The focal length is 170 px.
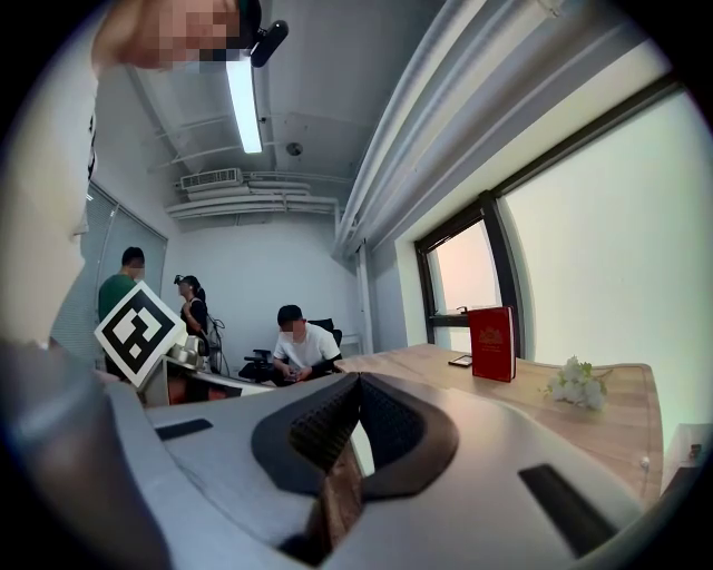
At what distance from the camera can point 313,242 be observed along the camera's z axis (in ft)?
8.63

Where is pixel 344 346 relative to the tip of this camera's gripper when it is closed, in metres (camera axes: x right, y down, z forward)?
(-0.196, 0.862, 2.315)

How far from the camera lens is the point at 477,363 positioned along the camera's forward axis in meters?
0.56

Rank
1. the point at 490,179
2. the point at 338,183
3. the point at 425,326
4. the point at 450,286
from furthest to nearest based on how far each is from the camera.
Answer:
the point at 338,183 > the point at 425,326 > the point at 450,286 > the point at 490,179

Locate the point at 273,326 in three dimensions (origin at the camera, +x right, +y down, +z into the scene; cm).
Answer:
(-123.0, 59.8, 225.5)

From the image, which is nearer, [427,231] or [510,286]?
[510,286]

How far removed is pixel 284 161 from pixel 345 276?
2.02m

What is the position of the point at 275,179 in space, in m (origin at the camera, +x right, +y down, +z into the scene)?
(-1.326, -1.701, 2.285)

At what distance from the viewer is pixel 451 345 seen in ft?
4.76

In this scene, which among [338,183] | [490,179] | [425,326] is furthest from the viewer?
[338,183]

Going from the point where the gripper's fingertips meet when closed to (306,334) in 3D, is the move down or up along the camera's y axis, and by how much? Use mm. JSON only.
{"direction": "down", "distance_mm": 331}

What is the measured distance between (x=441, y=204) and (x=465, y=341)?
116.5 cm

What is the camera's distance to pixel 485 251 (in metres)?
1.10

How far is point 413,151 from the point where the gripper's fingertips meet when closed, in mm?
1228

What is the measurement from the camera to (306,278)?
98.49 inches

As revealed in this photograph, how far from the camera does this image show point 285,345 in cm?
124.3

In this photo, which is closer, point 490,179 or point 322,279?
point 490,179

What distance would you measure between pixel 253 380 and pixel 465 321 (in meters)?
2.30

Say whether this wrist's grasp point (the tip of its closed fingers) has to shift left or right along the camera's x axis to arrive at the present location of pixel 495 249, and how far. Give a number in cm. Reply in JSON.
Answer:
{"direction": "right", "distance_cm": 93.1}

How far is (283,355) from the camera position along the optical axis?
4.161ft

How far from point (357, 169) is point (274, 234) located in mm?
1702

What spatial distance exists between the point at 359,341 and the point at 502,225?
220.7 cm

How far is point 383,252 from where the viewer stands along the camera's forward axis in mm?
2097

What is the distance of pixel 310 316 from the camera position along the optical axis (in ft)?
7.90

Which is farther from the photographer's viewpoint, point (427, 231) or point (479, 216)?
point (427, 231)

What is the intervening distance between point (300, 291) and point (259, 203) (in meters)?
1.50

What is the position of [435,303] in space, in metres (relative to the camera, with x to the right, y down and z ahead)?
(0.805, 0.188, 1.676)
